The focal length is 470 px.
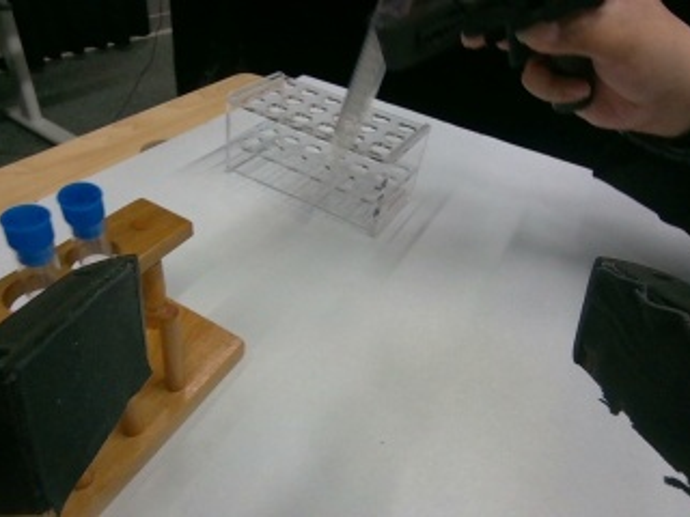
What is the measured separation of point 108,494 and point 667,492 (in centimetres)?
28.0

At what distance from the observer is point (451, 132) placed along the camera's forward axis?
1.855 feet

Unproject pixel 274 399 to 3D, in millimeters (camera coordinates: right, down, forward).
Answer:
(-39, 79, 259)

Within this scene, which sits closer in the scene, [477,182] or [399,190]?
[399,190]

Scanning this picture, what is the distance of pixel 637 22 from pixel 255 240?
10.59 inches

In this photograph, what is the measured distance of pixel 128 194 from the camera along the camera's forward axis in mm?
379

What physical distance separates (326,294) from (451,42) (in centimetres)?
17.4

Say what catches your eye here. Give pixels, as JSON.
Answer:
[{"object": "clear plastic rack", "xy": [324, 147]}]

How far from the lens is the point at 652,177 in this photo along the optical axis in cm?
35.4

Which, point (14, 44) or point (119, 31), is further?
point (119, 31)

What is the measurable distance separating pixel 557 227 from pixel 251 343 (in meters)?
0.305

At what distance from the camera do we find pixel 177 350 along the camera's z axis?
0.217 meters

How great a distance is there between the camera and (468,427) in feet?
0.872

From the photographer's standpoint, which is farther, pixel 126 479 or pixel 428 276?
pixel 428 276

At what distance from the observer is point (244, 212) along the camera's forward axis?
0.385 m

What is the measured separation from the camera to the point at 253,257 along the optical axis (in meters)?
0.345

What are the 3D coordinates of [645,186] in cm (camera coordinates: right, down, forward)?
(22.4, -5.4, 36.2)

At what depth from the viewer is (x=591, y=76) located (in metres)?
0.293
